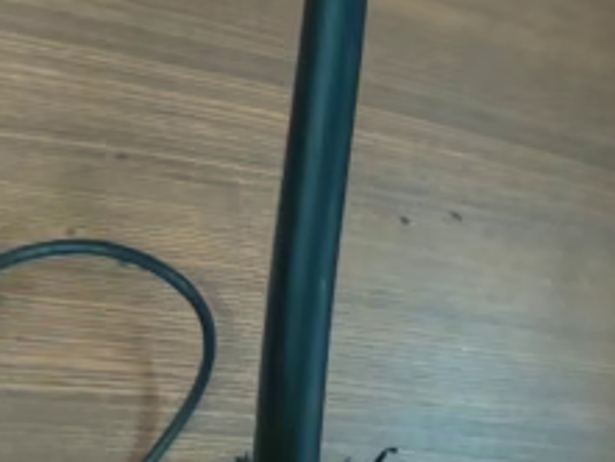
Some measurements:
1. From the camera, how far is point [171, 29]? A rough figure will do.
42 centimeters.
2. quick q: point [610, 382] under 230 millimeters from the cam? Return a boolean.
false
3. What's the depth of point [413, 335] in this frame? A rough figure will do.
The camera is 47 centimeters from point [413, 335].
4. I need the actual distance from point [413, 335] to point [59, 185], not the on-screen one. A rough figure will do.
They're about 19 centimeters apart.
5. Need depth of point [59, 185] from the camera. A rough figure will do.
I'd say 39 centimeters.
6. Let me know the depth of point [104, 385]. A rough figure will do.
Estimated at 40 centimeters.
